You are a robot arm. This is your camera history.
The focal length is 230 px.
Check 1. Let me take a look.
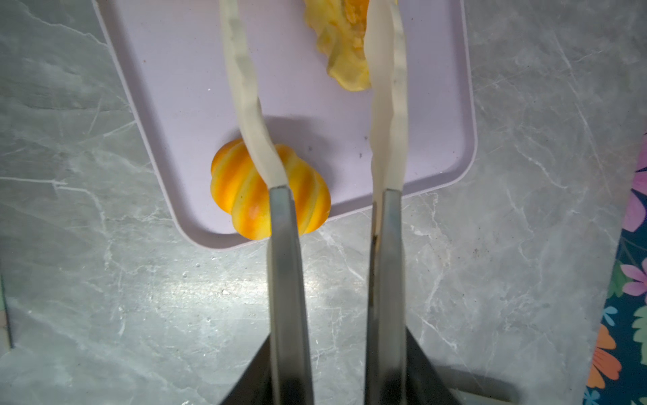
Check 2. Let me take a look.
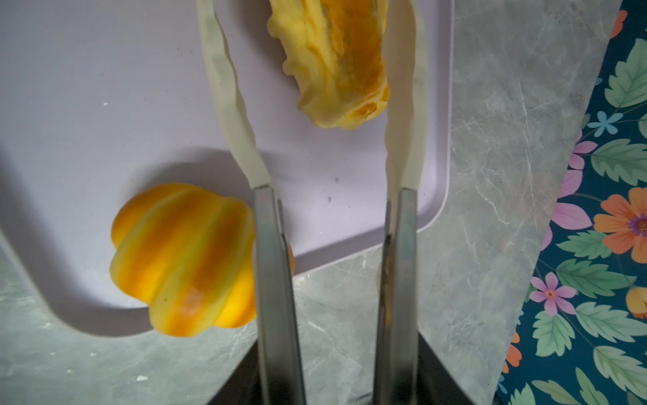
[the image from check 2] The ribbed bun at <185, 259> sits 97 mm from the camera.
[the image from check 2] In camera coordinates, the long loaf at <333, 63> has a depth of 107 mm.
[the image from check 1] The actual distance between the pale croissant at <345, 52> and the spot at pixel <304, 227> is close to 115 mm.
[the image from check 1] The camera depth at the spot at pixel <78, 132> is 171 mm.
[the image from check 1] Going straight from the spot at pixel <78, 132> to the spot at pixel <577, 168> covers 467 mm.
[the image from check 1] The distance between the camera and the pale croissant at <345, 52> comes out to 149 mm.
